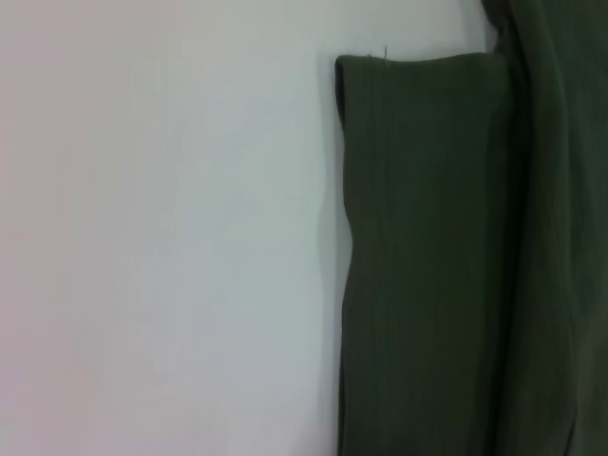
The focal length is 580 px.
Which one is more in the foreground, the spot at [530, 352] or the spot at [144, 365]?
(A) the spot at [530, 352]
(B) the spot at [144, 365]
=> (B)
Looking at this photo, what's the depth of the spot at [483, 258]?
(A) 24.1 cm
(B) 8.1 cm
(C) 14.0 cm
(D) 41.5 cm
=> (A)
Estimate the distance from the camera to the spot at [289, 177].
(A) 21.6 cm
(B) 36.9 cm
=> (A)
Where along the depth axis is the spot at [556, 168], counting from the camera?
(A) 16.6 cm
(B) 25.0 cm
=> (B)
How far do you reckon the spot at [144, 365] is from the spot at [375, 161]?
(A) 16.4 cm
(B) 8.2 cm
(C) 11.6 cm
=> (C)
What's the camera depth reading for the spot at [375, 161]?
(A) 9.8 cm
(B) 6.4 cm
(C) 15.1 cm
(D) 23.1 cm
=> (D)
At what distance from the camera does the spot at [326, 386] appear?
(A) 20.4 cm
(B) 33.5 cm
=> (A)
Q: distance between the spot at [289, 177] and the spot at [556, 168]?
(A) 11.9 cm
(B) 3.2 cm
(C) 6.2 cm
=> (A)
